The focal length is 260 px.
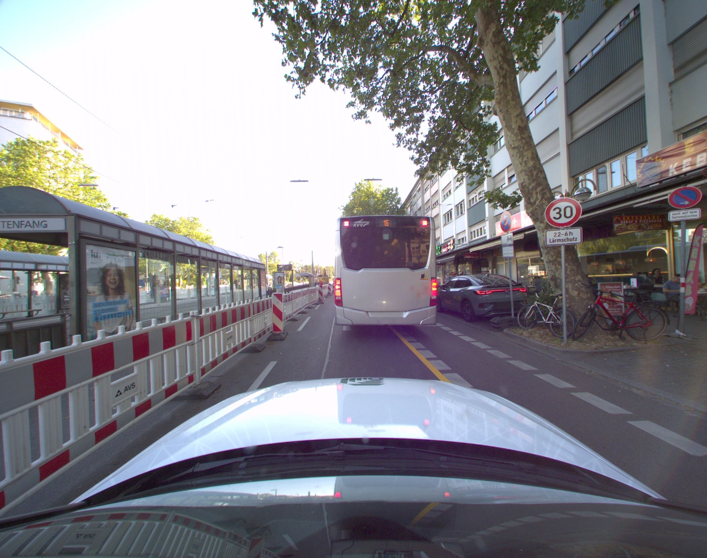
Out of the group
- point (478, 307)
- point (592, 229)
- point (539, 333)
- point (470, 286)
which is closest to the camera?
point (539, 333)

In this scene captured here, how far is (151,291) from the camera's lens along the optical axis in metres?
2.92

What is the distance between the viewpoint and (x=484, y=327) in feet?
25.7

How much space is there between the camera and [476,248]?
17.3m

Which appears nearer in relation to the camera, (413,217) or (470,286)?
(413,217)

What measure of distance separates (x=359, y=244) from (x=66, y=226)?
5.38 metres

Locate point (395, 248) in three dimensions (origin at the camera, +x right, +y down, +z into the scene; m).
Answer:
(0.91, -0.69, 6.42)

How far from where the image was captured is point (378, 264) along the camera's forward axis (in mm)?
6349

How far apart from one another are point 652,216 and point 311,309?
13.5 meters

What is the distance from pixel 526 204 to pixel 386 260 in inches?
138

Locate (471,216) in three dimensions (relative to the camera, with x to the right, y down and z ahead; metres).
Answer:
(9.51, -5.04, 22.23)

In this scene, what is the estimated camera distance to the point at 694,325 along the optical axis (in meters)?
6.34

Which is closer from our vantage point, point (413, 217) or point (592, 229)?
point (413, 217)

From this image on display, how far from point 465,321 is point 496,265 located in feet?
40.6

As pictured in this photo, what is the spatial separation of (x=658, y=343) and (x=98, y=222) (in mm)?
10833

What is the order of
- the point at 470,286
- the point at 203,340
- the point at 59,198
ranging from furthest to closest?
the point at 470,286 > the point at 59,198 > the point at 203,340

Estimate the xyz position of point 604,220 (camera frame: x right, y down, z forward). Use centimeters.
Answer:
(938, -216, 1011)

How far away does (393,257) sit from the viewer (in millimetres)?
6374

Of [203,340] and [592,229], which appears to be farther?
[592,229]

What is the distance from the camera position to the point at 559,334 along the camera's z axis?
5793 millimetres

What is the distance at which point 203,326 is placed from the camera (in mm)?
3794

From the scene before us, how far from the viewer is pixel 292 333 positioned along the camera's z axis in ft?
24.6

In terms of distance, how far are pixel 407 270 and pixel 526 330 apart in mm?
3436
